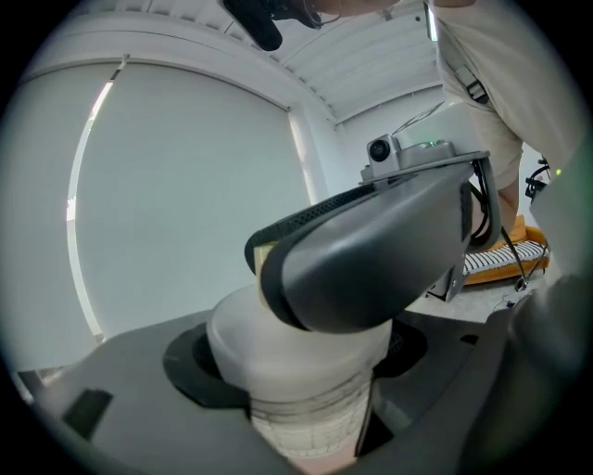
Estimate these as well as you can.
- How far do you reckon the spot at [201, 132] is from the spot at [270, 218]?
A: 79 cm
B: 153 cm
C: 576 cm
D: 297 cm
- A
- How far is the spot at [252, 279] from me, looking through this camera?
A: 173 cm
B: 43 cm
C: 86 cm
D: 21 cm
- C
- the spot at [219, 175] further from lens than the spot at [376, 125]
A: Yes
B: No
- B
- Estimate the depth separation of the spot at [288, 111] relative to the spot at [201, 132].
A: 76 cm
B: 146 cm
- A
- Judging from the image, how far is the spot at [219, 175] from the spot at [288, 111]?
A: 143 cm
B: 202 cm
- A
- In terms of distance from the camera, does the spot at [270, 218] exceed the spot at [291, 141]?
A: No
B: Yes
- A
- If I drew a straight line from the spot at [291, 141] to the spot at [376, 125], how long would it be?
A: 89 cm
B: 159 cm
- B
